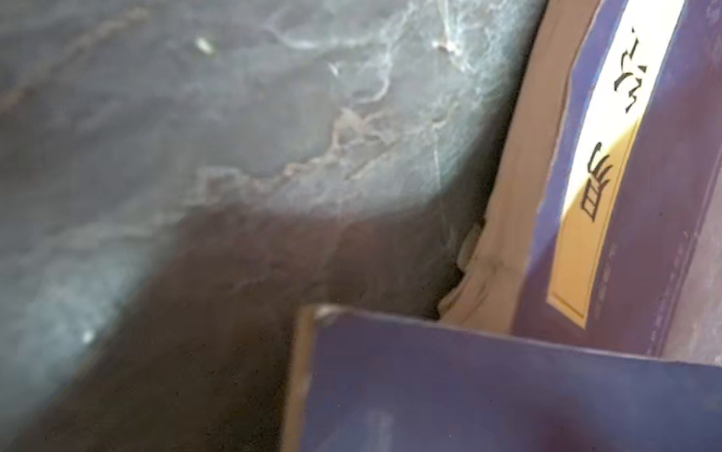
Operator: distance the spot at pixel (609, 155) and the spot at pixel (291, 18)
Report lengths in cm.
Robot: 8.9
Operator: the depth at the spot at pixel (250, 370) in cm?
Robot: 9.3
Operator: Looking at this photo, what's the depth of the spot at pixel (332, 29) in cm?
Robot: 8.9
Operator: How far is the spot at pixel (291, 18) from where the picture was taken in cm?
Robot: 8.4
Operator: Which object has the greater depth, the spot at pixel (609, 155) or the spot at pixel (368, 144)?
Robot: spot at pixel (609, 155)
